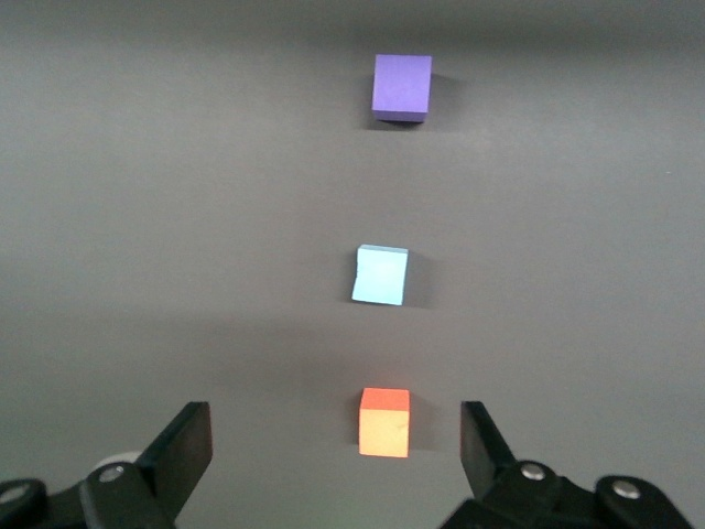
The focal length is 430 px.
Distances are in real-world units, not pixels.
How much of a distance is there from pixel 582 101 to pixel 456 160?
160mm

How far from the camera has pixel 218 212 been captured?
571 millimetres

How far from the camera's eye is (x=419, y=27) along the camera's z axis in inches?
20.12

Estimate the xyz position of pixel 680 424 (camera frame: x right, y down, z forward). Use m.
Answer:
(0.420, 0.205, 0.547)

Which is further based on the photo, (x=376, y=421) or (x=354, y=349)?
(x=354, y=349)

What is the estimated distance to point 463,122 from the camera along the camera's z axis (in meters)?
0.521

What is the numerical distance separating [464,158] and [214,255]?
1.156 ft

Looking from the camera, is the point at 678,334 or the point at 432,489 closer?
the point at 678,334

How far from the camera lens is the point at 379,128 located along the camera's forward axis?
1.750 feet

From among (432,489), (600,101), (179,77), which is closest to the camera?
(600,101)

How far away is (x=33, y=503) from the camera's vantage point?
0.098 meters

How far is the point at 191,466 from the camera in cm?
13.6

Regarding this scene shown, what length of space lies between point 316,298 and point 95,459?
1.438 feet

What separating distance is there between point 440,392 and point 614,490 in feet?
1.629

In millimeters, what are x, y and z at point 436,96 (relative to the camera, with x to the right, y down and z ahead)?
(100, -208, 520)

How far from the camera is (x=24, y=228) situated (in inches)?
23.86

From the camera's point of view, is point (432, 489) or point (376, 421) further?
point (432, 489)

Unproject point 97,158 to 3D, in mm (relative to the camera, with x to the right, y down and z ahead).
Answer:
(-353, -148, 578)

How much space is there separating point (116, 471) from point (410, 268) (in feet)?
1.534

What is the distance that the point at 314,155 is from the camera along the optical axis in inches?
21.52

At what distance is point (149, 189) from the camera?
577 millimetres

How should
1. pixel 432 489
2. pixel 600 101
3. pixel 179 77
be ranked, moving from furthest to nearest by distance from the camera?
pixel 432 489
pixel 179 77
pixel 600 101

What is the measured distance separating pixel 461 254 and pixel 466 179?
0.309 ft
